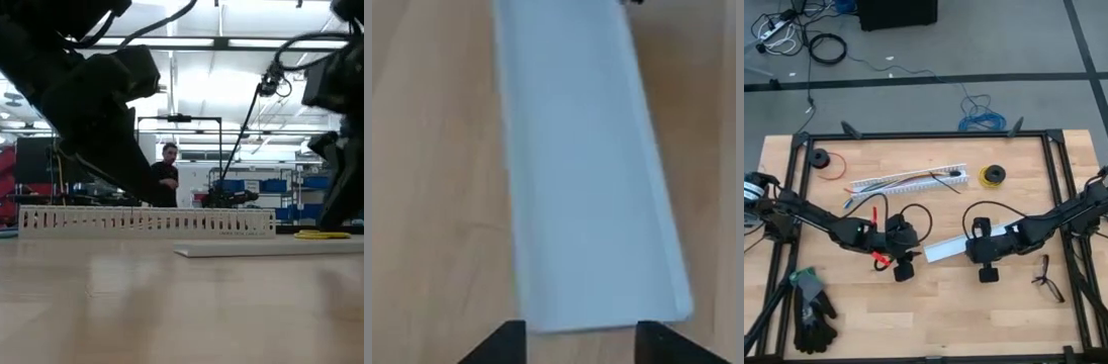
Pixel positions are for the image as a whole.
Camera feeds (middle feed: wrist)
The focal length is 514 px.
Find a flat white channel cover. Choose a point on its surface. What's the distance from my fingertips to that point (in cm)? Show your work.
Where the fingertips would meet: at (588, 345), depth: about 11.0 cm
Flat white channel cover: at (584, 157), depth: about 18.3 cm
Ahead = object depth - fingertip depth = 18.3 - 11.0 = 7.3 cm
Right of the fingertips: about 0.6 cm
Down from the fingertips: about -5.4 cm
Total distance = sqrt(ahead^2 + right^2 + down^2) = sqrt(7.3^2 + 0.6^2 + (-5.4)^2) = 9.1 cm
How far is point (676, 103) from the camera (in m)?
0.20
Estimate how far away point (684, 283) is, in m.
0.17
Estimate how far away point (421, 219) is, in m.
0.17
